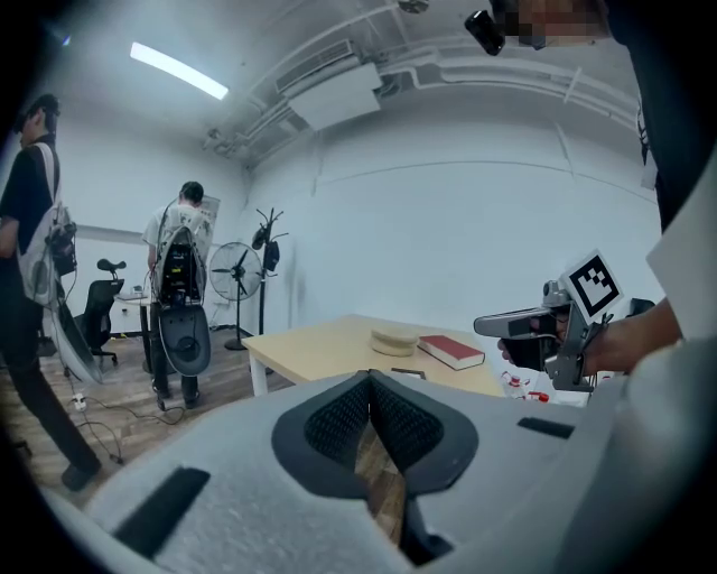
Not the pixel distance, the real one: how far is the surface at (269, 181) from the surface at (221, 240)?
1.31 meters.
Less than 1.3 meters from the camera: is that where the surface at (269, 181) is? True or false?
False.
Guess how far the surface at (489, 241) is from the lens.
1.03 meters.
